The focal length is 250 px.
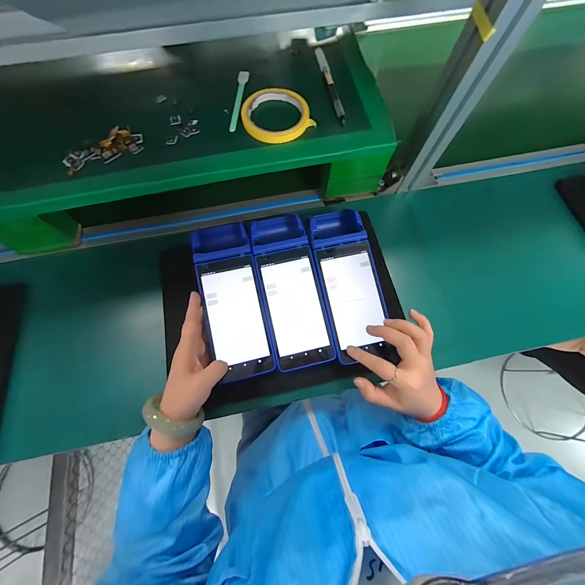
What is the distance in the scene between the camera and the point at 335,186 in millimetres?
404

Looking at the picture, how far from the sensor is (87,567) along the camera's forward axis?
384 millimetres

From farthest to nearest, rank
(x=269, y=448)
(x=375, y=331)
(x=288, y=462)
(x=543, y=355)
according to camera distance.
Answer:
(x=543, y=355)
(x=269, y=448)
(x=288, y=462)
(x=375, y=331)

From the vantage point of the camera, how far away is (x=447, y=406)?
0.304m

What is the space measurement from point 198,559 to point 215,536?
0.038m

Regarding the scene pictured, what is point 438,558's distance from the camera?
169 mm

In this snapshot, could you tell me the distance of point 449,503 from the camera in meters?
0.190

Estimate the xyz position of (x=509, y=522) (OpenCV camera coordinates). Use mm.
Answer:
(152, 161, 175)

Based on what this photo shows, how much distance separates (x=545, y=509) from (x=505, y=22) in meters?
0.412

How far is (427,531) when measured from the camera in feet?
0.590

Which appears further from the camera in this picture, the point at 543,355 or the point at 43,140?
the point at 543,355

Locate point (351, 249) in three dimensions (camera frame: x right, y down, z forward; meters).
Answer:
(0.084, -0.061, 0.353)

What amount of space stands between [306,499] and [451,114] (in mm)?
451

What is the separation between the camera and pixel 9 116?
1.155 feet

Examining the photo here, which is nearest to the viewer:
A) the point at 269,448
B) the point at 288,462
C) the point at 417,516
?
the point at 417,516

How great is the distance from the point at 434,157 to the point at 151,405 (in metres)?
0.507

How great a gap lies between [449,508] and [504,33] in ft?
1.361

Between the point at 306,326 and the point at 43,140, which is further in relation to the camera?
the point at 43,140

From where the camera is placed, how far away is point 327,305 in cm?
34.0

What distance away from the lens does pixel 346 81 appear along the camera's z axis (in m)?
0.372

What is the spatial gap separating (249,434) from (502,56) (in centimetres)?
63.5

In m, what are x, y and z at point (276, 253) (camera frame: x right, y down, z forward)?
(-0.022, -0.055, 0.349)

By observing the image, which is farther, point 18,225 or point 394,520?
point 18,225
